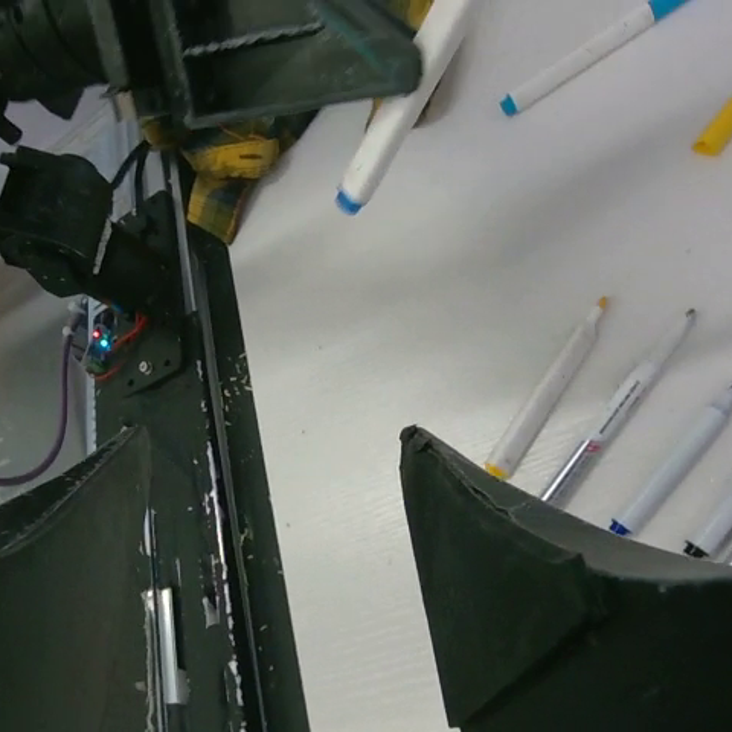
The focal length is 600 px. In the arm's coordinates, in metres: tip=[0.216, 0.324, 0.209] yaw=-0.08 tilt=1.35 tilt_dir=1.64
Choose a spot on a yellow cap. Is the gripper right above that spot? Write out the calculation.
Yellow cap: at (731, 118)
Where the gripper would land: (486, 535)
Gap right in the picture ≈ 0.153 m
Gap up in the picture ≈ 0.195 m
Picture right, in the arm's axes = (cos(yaw), sin(yaw)) = (cos(-0.08), sin(-0.08)) = (0.997, -0.080)
Picture up, in the arm's axes = (-sin(yaw), cos(yaw)) = (0.080, 0.997)
Move = gap right · picture right + gap up · picture up = 0.153 · (0.997, -0.080) + 0.195 · (0.080, 0.997) = (0.168, 0.182) m
Target = tip + move = (0.216, 0.324) + (0.168, 0.182) = (0.384, 0.506) m
Length of the move = √(0.168² + 0.182²) = 0.248 m
Lined up (within 0.02 m)? 0.248 ≥ 0.02, so no
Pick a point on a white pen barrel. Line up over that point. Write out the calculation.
White pen barrel: at (589, 49)
Where the gripper would land: (486, 535)
Gap right in the picture ≈ 0.104 m
Gap up in the picture ≈ 0.282 m
Picture right, in the arm's axes = (cos(yaw), sin(yaw)) = (cos(-0.08), sin(-0.08)) = (0.997, -0.080)
Picture up, in the arm's axes = (-sin(yaw), cos(yaw)) = (0.080, 0.997)
Move = gap right · picture right + gap up · picture up = 0.104 · (0.997, -0.080) + 0.282 · (0.080, 0.997) = (0.126, 0.273) m
Target = tip + move = (0.216, 0.324) + (0.126, 0.273) = (0.342, 0.597) m
Length of the move = √(0.126² + 0.273²) = 0.301 m
Already lined up (within 0.02 m)? 0.301 ≥ 0.02, so no
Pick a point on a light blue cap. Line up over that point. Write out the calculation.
Light blue cap: at (345, 202)
Where the gripper would land: (486, 535)
Gap right in the picture ≈ 0.007 m (measured parallel to the ground, though from here the point appears left of the landing spot)
Gap up in the picture ≈ 0.094 m
Picture right, in the arm's axes = (cos(yaw), sin(yaw)) = (cos(-0.08), sin(-0.08)) = (0.997, -0.080)
Picture up, in the arm's axes = (-sin(yaw), cos(yaw)) = (0.080, 0.997)
Move = gap right · picture right + gap up · picture up = 0.007 · (0.997, -0.080) + 0.094 · (0.080, 0.997) = (0.014, 0.093) m
Target = tip + move = (0.216, 0.324) + (0.014, 0.093) = (0.230, 0.417) m
Length of the move = √(0.014² + 0.093²) = 0.094 m
Already lined up (within 0.02 m)? 0.094 ≥ 0.02, so no
